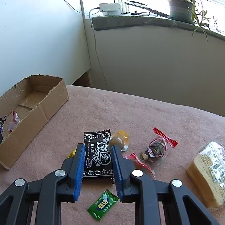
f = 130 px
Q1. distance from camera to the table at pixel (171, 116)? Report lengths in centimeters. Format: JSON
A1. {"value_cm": 28.5}

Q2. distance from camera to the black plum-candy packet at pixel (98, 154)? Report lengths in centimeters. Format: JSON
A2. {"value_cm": 11.4}

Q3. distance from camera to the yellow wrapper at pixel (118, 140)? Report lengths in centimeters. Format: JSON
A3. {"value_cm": 23.0}

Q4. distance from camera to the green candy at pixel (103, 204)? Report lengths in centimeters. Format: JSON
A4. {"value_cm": 15.5}

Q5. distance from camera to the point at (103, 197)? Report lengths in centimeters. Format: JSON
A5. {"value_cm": 16.3}

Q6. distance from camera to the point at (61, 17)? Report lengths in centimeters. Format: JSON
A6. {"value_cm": 45.2}

